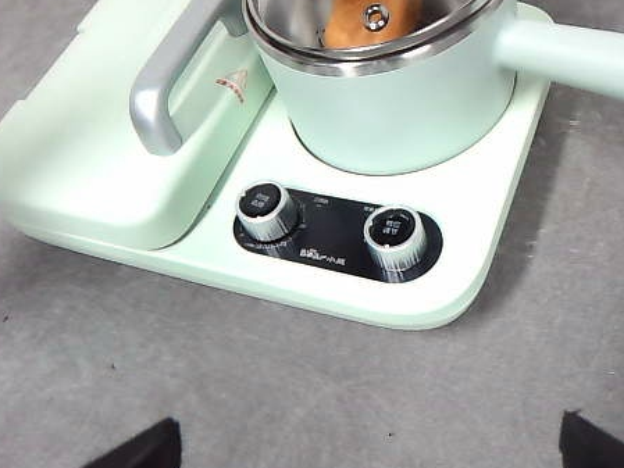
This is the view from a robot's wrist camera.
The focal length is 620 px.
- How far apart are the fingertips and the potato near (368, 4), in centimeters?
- 29.5 cm.
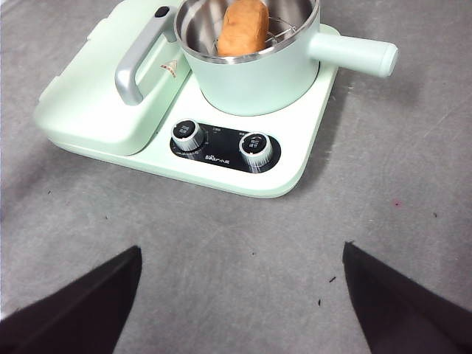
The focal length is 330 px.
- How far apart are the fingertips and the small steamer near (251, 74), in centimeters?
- 25.1 cm.
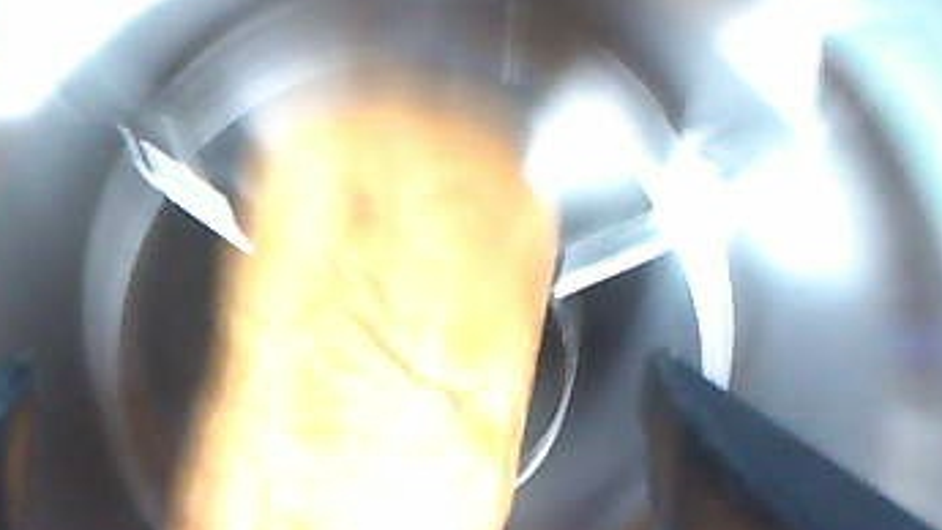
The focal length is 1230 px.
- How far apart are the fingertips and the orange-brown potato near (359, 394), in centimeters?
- 4.5 cm.
